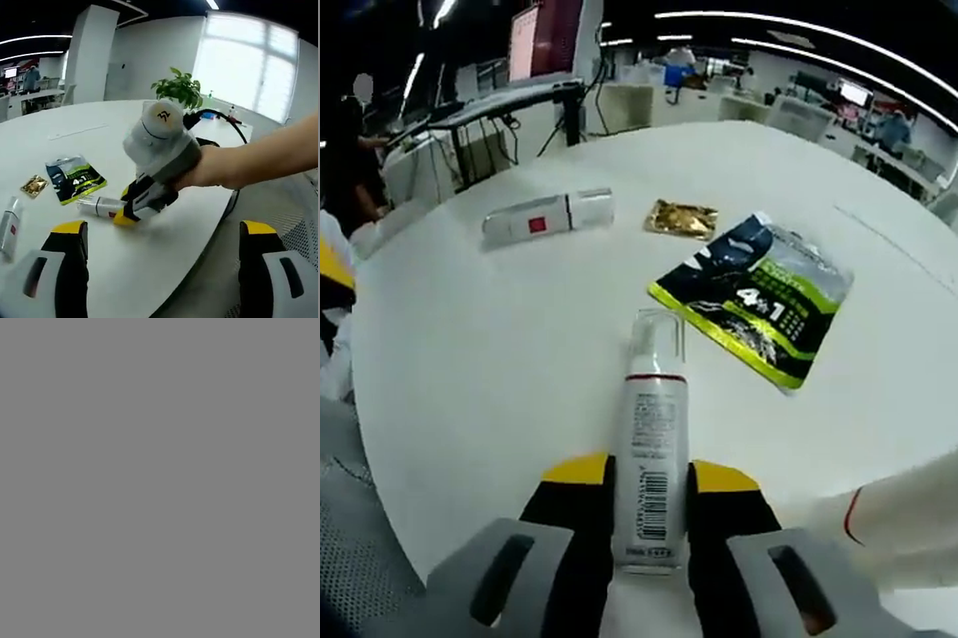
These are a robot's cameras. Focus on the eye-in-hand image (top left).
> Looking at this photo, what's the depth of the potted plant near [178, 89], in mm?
around 926 mm
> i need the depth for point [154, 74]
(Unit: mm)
around 2681 mm
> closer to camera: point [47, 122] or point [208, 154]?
point [208, 154]
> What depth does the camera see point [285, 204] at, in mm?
around 1367 mm
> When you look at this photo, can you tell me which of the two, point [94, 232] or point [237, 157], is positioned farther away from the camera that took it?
point [94, 232]
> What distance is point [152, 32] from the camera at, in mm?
around 2322 mm
